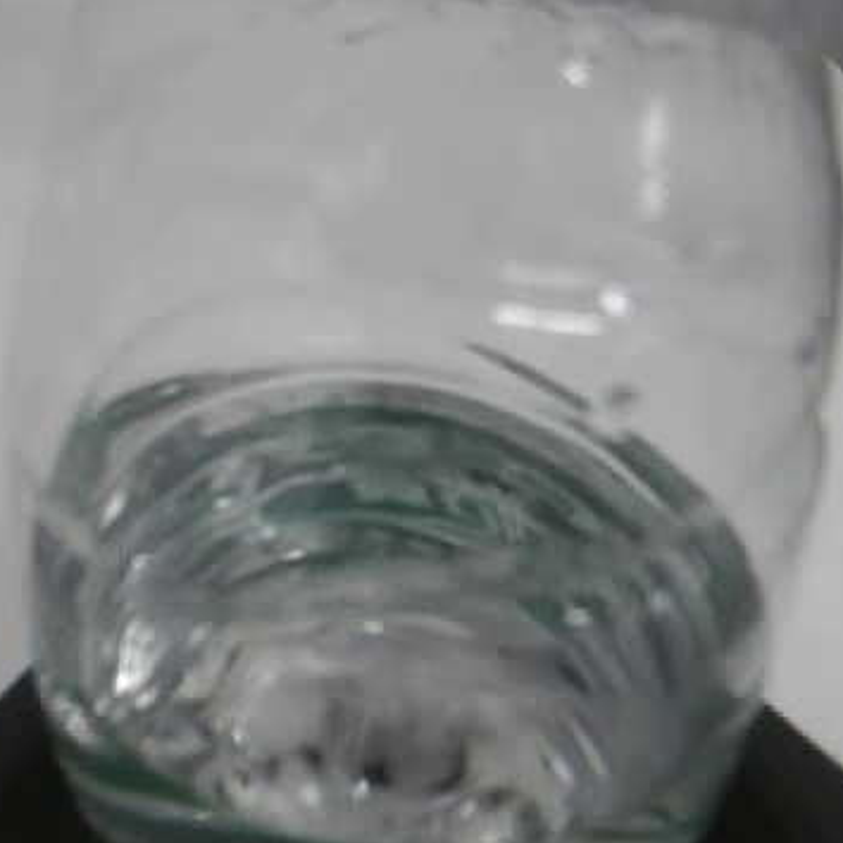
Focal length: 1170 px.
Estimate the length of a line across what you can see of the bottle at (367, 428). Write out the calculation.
Actual span ~ 18.5 cm
Edge pixels: (15, 428), (820, 428)
Span in pixels = 820 - 15 = 805 px
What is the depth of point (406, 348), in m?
0.29
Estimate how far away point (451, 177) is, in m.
0.38
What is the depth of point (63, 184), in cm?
35.5
